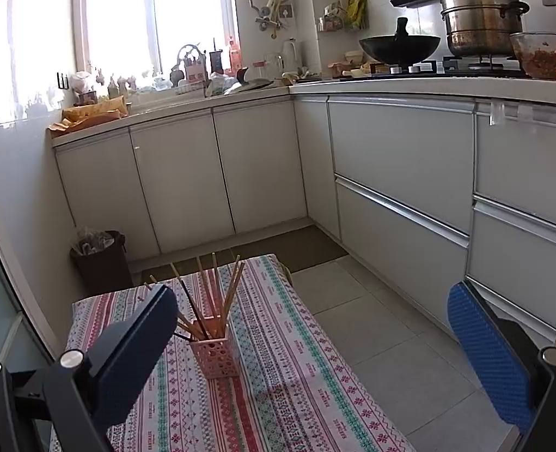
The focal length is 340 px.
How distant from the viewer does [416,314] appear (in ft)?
3.554

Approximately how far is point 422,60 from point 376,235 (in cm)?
70.5

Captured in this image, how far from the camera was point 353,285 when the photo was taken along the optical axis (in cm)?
131.6

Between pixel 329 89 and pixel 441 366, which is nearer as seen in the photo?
pixel 441 366

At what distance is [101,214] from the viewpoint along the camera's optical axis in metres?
1.482

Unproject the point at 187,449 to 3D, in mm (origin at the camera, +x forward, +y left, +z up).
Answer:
(446, 156, -366)

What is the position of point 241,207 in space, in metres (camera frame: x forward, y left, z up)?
(1.699, 0.185, 0.092)

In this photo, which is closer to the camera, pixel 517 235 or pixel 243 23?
pixel 517 235

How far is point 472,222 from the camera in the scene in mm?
688

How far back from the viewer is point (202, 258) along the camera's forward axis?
5.571 feet

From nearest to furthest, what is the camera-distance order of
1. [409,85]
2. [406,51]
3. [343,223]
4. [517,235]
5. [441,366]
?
[517,235], [409,85], [441,366], [406,51], [343,223]

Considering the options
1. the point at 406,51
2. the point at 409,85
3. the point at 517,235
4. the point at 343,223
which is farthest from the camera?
the point at 343,223

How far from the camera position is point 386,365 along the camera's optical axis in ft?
3.014

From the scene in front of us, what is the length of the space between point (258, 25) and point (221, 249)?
139.8cm

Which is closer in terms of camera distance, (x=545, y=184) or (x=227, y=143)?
(x=545, y=184)

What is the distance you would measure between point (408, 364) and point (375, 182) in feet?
1.963

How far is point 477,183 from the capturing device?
64.1cm

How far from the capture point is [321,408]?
0.499 m

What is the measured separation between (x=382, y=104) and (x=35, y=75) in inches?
56.77

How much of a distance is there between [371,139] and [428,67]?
0.470 meters

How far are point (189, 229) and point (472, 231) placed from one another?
1313mm

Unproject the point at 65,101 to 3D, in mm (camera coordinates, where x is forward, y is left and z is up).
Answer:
(1518, 1217, 651)

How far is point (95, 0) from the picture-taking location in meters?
1.610
